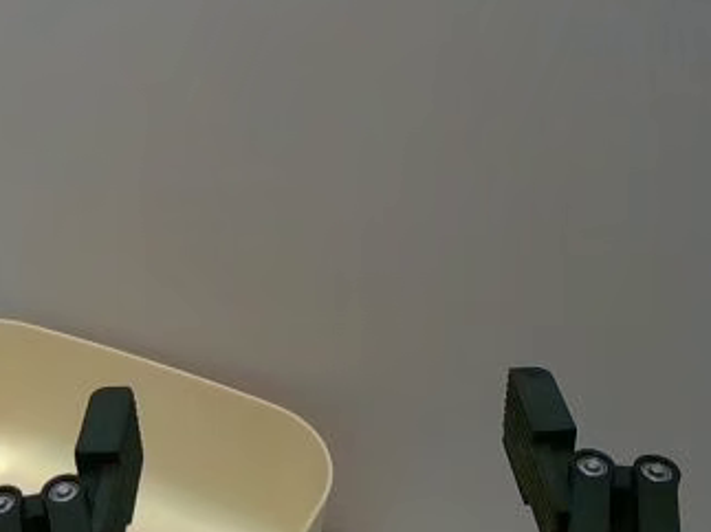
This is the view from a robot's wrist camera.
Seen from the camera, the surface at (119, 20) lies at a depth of 381 mm.
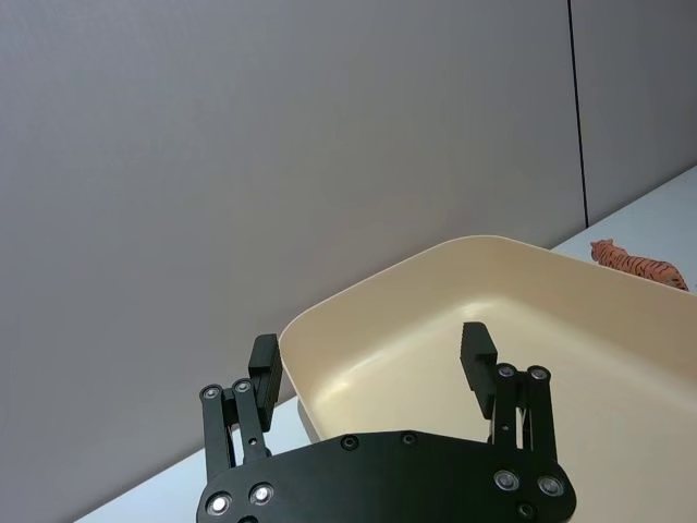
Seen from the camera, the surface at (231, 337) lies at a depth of 369 mm.
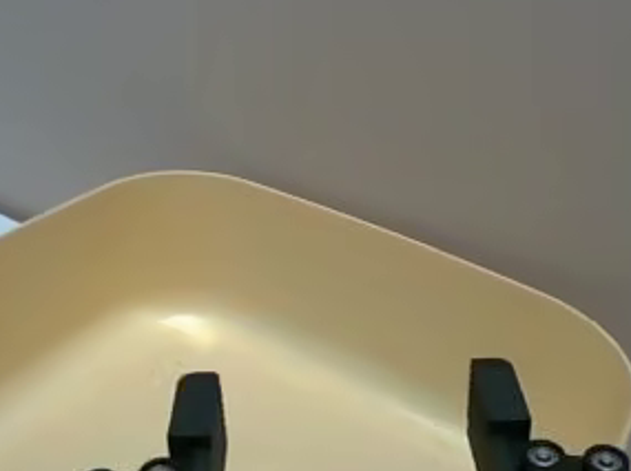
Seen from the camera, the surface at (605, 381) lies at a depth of 331 mm.
